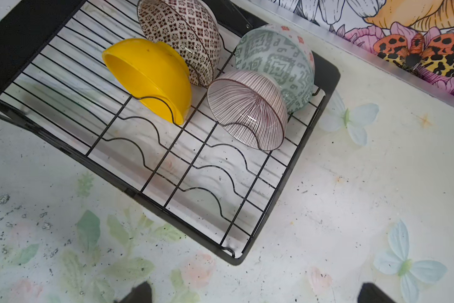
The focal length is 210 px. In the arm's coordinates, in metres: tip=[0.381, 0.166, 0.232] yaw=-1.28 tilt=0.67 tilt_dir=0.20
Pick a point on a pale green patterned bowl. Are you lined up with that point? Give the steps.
Pale green patterned bowl: pixel (276, 60)
Where the gripper would land, going straight down: (242, 243)
Gap right in the picture: about 0.038 m
Gap up in the picture: about 0.209 m
Picture right, in the arm's axes = (cos(yaw), sin(yaw)) = (cos(-1.28), sin(-1.28)) = (0.287, -0.958)
Picture up, in the arm's axes = (-sin(yaw), cos(yaw)) = (0.958, 0.287)
Move = gap right * picture right + gap up * picture up = 0.038 * (0.287, -0.958) + 0.209 * (0.958, 0.287) = (0.211, 0.024) m
Target = tip + move = (0.381, 0.166) + (0.211, 0.024) = (0.592, 0.190) m
Distance to move = sqrt(0.211^2 + 0.024^2) = 0.212 m
Lined up (within 0.02 m)? 0.212 >= 0.02, so no
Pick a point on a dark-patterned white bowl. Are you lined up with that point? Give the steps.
Dark-patterned white bowl: pixel (182, 30)
Where the gripper would land, going straight down: (242, 243)
Gap right in the picture: about -0.075 m
Gap up in the picture: about 0.241 m
Picture right, in the arm's axes = (cos(yaw), sin(yaw)) = (cos(-1.28), sin(-1.28)) = (0.287, -0.958)
Picture up, in the arm's axes = (-sin(yaw), cos(yaw)) = (0.958, 0.287)
Move = gap right * picture right + gap up * picture up = -0.075 * (0.287, -0.958) + 0.241 * (0.958, 0.287) = (0.209, 0.141) m
Target = tip + move = (0.381, 0.166) + (0.209, 0.141) = (0.590, 0.307) m
Distance to move = sqrt(0.209^2 + 0.141^2) = 0.252 m
Lined up (within 0.02 m)? 0.252 >= 0.02, so no
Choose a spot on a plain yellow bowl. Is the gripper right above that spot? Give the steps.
Plain yellow bowl: pixel (149, 76)
Where the gripper would land, going straight down: (242, 243)
Gap right in the picture: about -0.103 m
Gap up in the picture: about 0.173 m
Picture right, in the arm's axes = (cos(yaw), sin(yaw)) = (cos(-1.28), sin(-1.28)) = (0.287, -0.958)
Picture up, in the arm's axes = (-sin(yaw), cos(yaw)) = (0.958, 0.287)
Move = gap right * picture right + gap up * picture up = -0.103 * (0.287, -0.958) + 0.173 * (0.958, 0.287) = (0.136, 0.148) m
Target = tip + move = (0.381, 0.166) + (0.136, 0.148) = (0.517, 0.314) m
Distance to move = sqrt(0.136^2 + 0.148^2) = 0.201 m
Lined up (within 0.02 m)? 0.201 >= 0.02, so no
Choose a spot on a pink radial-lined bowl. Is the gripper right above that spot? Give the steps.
Pink radial-lined bowl: pixel (246, 109)
Where the gripper would land, going straight down: (242, 243)
Gap right in the picture: about 0.004 m
Gap up in the picture: about 0.182 m
Picture right, in the arm's axes = (cos(yaw), sin(yaw)) = (cos(-1.28), sin(-1.28)) = (0.287, -0.958)
Picture up, in the arm's axes = (-sin(yaw), cos(yaw)) = (0.958, 0.287)
Move = gap right * picture right + gap up * picture up = 0.004 * (0.287, -0.958) + 0.182 * (0.958, 0.287) = (0.176, 0.048) m
Target = tip + move = (0.381, 0.166) + (0.176, 0.048) = (0.557, 0.214) m
Distance to move = sqrt(0.176^2 + 0.048^2) = 0.182 m
Lined up (within 0.02 m)? 0.182 >= 0.02, so no
